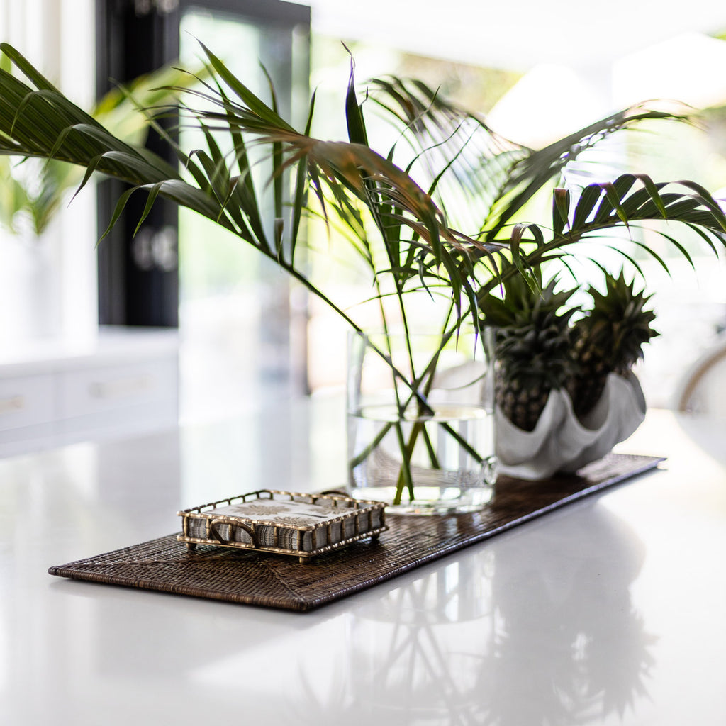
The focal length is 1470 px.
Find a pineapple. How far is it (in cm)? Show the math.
Location: (529, 345)
Endpoints: (527, 429), (538, 270)
Apparent span = √((538 − 527)² + (429 − 270)²) = 159 px
Real span ≈ 23.2 cm
Distance = focal length × real span / apparent span = 1470 × 23.2 / 159 = 214.5 cm
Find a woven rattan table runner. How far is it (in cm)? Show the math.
Location: (340, 563)
Endpoints: (49, 571), (659, 458)
Apparent span = √((659 − 49)² + (571 − 458)²) = 620 px
Real span ≈ 71.2 cm
Distance = focal length × real span / apparent span = 1470 × 71.2 / 620 = 168.8 cm
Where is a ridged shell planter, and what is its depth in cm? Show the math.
Location: (570, 431)
Endpoints: (499, 461), (644, 399)
Apparent span = √((644 − 499)² + (461 − 399)²) = 158 px
Real span ≈ 23.5 cm
Distance = focal length × real span / apparent span = 1470 × 23.5 / 158 = 218.6 cm
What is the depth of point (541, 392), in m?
2.140
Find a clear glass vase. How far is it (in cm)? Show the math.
Location: (421, 422)
Endpoints: (412, 334), (431, 513)
Apparent span = √((431 − 412)² + (513 − 334)²) = 180 px
Real span ≈ 23.8 cm
Distance = focal length × real span / apparent span = 1470 × 23.8 / 180 = 194.4 cm
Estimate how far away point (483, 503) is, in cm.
197.0
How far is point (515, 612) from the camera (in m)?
1.546
